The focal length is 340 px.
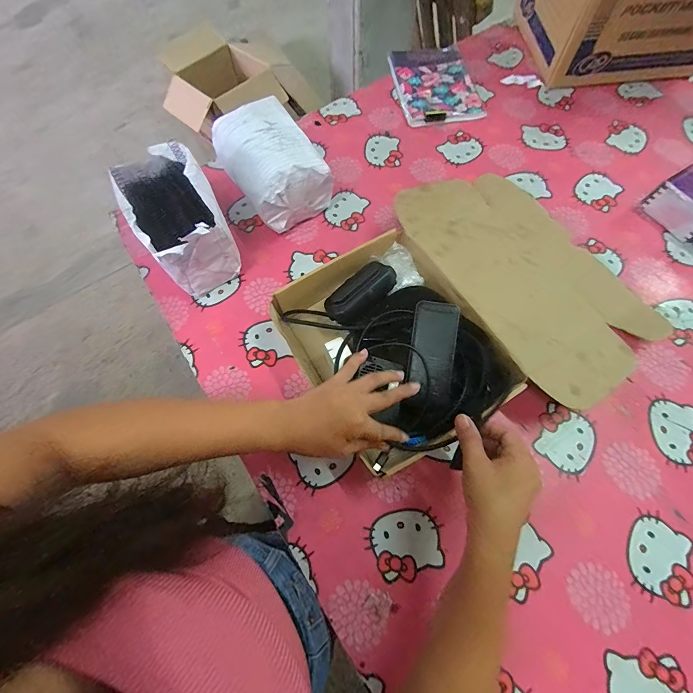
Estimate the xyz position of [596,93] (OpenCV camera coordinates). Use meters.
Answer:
(0.496, -0.503, 0.684)

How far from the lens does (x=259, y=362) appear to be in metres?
0.50

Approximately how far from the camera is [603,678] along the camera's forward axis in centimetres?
36.2

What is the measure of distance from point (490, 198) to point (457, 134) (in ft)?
0.56

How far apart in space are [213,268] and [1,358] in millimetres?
1469

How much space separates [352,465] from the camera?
44.3 centimetres

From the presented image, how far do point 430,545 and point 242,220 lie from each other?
57.3cm

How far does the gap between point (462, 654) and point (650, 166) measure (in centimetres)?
79.6

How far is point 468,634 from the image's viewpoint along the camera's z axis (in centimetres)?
27.8

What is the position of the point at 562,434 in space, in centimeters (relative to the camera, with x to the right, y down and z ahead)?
(28.2, 11.5, 44.9)

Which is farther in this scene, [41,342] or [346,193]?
[41,342]

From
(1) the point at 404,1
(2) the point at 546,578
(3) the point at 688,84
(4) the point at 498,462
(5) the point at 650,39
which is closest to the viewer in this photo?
(4) the point at 498,462

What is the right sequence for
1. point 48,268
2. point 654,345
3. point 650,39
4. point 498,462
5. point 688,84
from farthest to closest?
point 48,268, point 688,84, point 650,39, point 654,345, point 498,462

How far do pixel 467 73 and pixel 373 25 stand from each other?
995 millimetres

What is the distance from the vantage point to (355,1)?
122.3cm

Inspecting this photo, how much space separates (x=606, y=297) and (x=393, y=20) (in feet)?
5.15

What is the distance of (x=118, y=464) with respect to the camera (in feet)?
0.96

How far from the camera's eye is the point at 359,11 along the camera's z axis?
1258 mm

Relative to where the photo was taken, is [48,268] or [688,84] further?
[48,268]

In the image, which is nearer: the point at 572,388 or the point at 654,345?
the point at 572,388

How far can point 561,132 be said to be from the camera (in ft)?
2.14

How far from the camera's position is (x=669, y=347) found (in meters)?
0.49

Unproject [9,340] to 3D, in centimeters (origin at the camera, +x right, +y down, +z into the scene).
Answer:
(-136.7, -2.6, 139.9)
